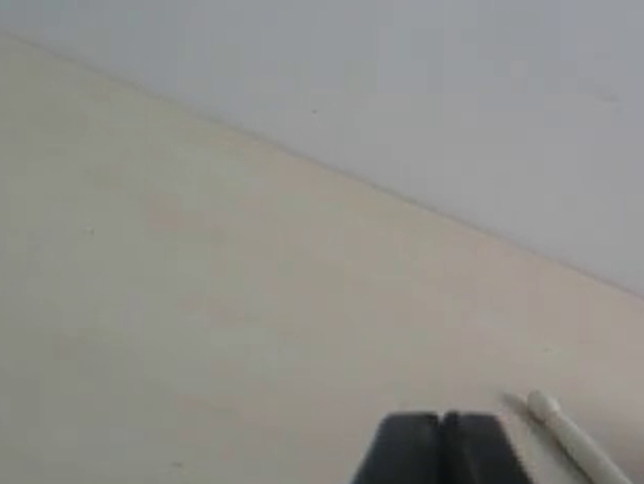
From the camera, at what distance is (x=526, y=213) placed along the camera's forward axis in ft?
2.29

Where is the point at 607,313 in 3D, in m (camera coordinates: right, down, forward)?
(0.190, 0.048, 0.668)

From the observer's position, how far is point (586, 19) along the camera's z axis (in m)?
0.63

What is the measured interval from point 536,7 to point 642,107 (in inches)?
3.87

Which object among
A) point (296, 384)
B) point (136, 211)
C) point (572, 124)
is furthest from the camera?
point (572, 124)

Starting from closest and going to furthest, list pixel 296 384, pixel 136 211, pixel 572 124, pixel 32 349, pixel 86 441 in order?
1. pixel 86 441
2. pixel 32 349
3. pixel 296 384
4. pixel 136 211
5. pixel 572 124

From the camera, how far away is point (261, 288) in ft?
1.78

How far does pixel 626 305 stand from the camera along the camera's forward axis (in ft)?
2.27

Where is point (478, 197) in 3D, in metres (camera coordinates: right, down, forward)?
(0.107, -0.031, 0.697)

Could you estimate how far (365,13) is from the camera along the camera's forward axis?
0.65 meters

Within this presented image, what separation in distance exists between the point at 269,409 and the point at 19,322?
0.11 m

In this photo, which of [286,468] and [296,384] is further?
[296,384]

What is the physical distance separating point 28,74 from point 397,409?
324 millimetres

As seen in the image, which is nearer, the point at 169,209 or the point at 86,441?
the point at 86,441

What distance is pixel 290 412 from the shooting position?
1.527ft

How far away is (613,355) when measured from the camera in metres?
0.62

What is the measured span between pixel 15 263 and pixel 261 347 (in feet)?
0.38

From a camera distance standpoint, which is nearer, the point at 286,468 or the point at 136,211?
the point at 286,468

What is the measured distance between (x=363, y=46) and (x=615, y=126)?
17.4cm

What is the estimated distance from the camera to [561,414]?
537 mm

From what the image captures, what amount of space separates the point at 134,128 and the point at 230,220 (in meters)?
0.10

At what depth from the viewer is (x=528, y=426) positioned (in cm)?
52.5

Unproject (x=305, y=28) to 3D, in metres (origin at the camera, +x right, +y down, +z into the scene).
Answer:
(-0.010, -0.137, 0.658)
